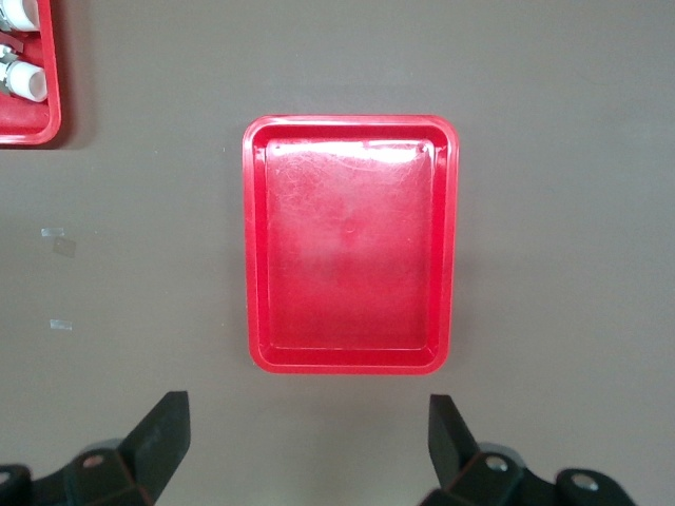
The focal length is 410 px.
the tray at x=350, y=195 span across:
10.3 inches
